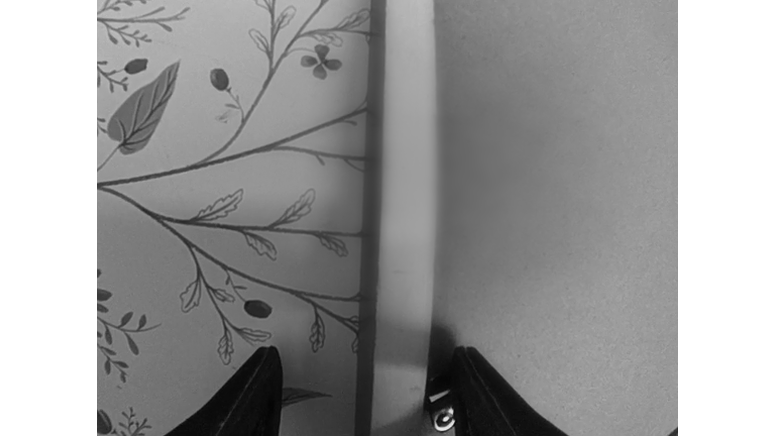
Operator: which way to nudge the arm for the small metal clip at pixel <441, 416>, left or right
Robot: Should be right.
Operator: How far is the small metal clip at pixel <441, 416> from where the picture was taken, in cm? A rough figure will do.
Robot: That's 10 cm.
